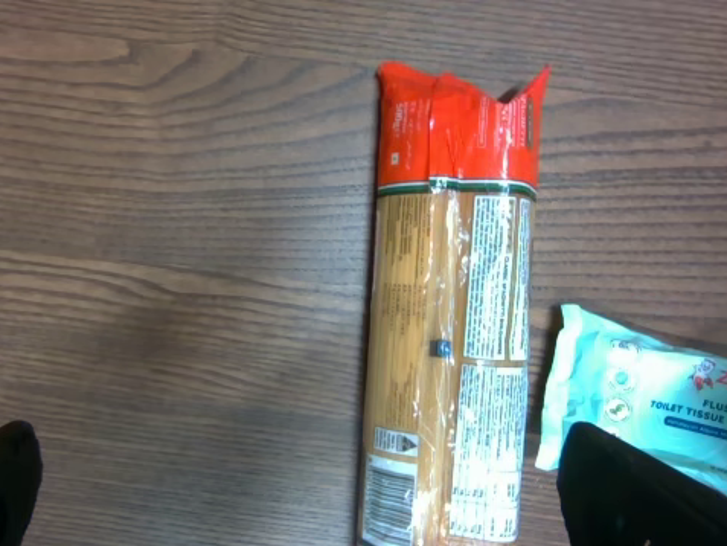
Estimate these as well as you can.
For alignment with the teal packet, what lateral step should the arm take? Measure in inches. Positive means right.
+8.0
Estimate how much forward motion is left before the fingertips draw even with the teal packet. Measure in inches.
5.3
